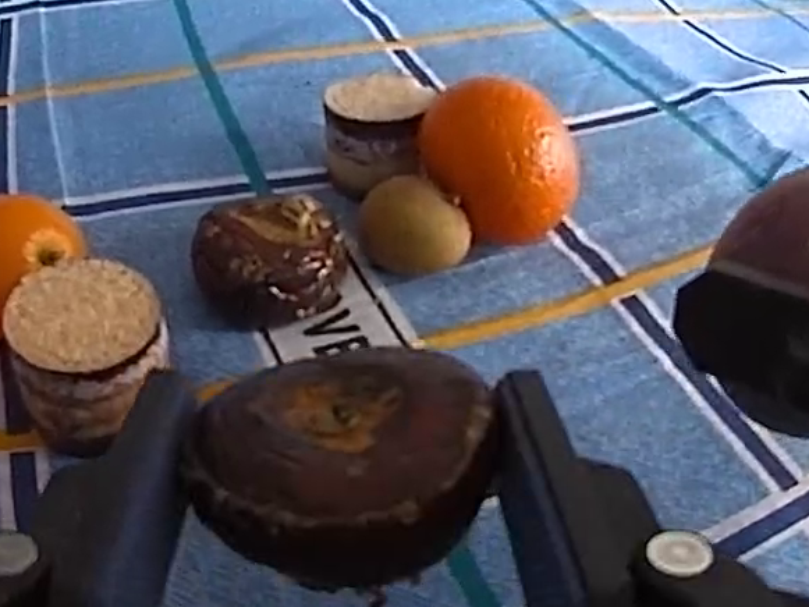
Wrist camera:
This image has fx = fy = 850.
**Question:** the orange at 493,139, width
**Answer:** 46mm

